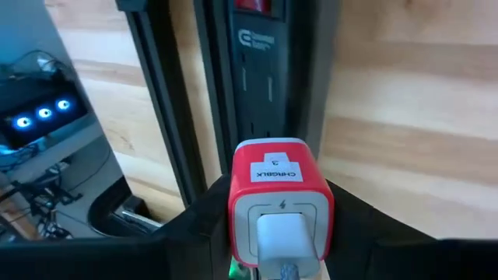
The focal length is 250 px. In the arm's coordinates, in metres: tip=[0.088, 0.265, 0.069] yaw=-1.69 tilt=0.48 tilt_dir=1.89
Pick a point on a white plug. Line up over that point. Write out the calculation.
White plug: at (285, 246)
Spot straight below the gripper: (313, 119)
Error right in the image: about 0.016 m (measured in the arm's xy plane; from this camera angle, the point appears left of the landing spot)
Error up in the image: about 0.013 m (measured in the arm's xy plane; from this camera angle, the point appears below the landing spot)
Image right, in the arm's axes = (cos(yaw), sin(yaw)) = (cos(-1.69), sin(-1.69)) = (-0.119, -0.993)
Image up, in the arm's axes = (-sin(yaw), cos(yaw)) = (0.993, -0.119)
Move = error right * image right + error up * image up = 0.016 * (-0.119, -0.993) + 0.013 * (0.993, -0.119) = (0.011, -0.017) m
Target = tip + move = (0.088, 0.265) + (0.011, -0.017) = (0.099, 0.248) m
Distance to move = sqrt(0.011^2 + (-0.017)^2) = 0.02025 m
Lined up before moving (within 0.02 m)? 0.02025 >= 0.02, so no
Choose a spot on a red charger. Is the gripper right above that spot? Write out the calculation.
Red charger: at (278, 186)
Spot straight below the gripper: (313, 119)
Error right in the image: about 0.009 m (measured in the arm's xy plane; from this camera angle, the point appears left of the landing spot)
Error up in the image: about 0.024 m (measured in the arm's xy plane; from this camera angle, the point appears below the landing spot)
Image right, in the arm's axes = (cos(yaw), sin(yaw)) = (cos(-1.69), sin(-1.69)) = (-0.119, -0.993)
Image up, in the arm's axes = (-sin(yaw), cos(yaw)) = (0.993, -0.119)
Move = error right * image right + error up * image up = 0.009 * (-0.119, -0.993) + 0.024 * (0.993, -0.119) = (0.023, -0.012) m
Target = tip + move = (0.088, 0.265) + (0.023, -0.012) = (0.111, 0.253) m
Distance to move = sqrt(0.023^2 + (-0.012)^2) = 0.026 m
Lined up (within 0.02 m)? 0.026 >= 0.02, so no
